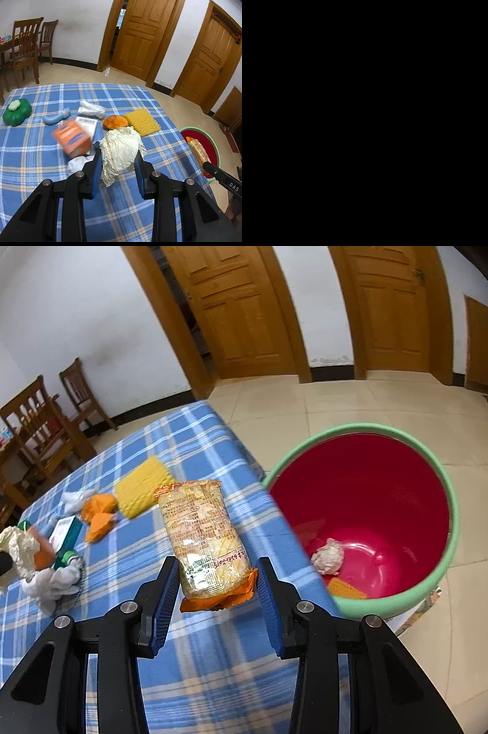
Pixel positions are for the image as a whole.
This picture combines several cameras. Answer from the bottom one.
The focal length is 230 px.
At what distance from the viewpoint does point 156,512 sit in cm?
25.0

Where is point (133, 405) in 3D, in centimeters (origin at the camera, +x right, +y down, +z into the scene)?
(-106.0, -85.2, 199.7)

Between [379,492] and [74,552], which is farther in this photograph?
[379,492]

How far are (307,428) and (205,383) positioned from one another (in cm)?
112.0

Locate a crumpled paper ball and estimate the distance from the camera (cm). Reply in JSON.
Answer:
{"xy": [327, 555], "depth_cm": 40.3}

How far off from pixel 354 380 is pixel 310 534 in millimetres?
1592

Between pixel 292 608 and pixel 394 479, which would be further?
pixel 394 479

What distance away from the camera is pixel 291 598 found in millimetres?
84

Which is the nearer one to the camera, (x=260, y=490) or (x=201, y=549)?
(x=201, y=549)

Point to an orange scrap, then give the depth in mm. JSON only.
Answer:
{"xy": [345, 588], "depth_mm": 361}

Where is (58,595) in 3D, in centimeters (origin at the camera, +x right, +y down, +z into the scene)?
(-20.9, 11.8, 18.1)

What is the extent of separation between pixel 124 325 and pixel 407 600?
2174 millimetres

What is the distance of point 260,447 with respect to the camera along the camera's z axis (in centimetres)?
121.4

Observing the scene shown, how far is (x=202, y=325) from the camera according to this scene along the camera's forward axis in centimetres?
170.3

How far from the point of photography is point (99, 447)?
78.53 inches

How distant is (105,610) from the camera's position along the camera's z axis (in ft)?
0.57

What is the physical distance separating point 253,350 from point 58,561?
6.733ft

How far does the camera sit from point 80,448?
138.7 centimetres

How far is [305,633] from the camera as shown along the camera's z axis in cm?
6.7
